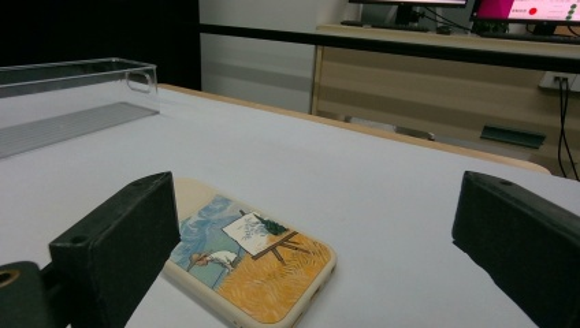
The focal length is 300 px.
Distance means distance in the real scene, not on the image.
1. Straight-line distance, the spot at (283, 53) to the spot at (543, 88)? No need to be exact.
The spot at (283, 53) and the spot at (543, 88) are 1.13 metres apart.
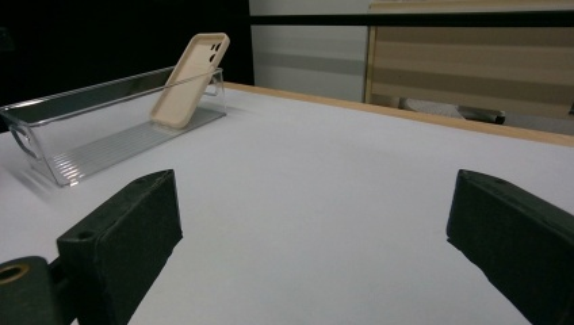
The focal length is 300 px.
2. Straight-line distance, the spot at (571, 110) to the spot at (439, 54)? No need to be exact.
The spot at (571, 110) and the spot at (439, 54) are 0.53 metres apart.
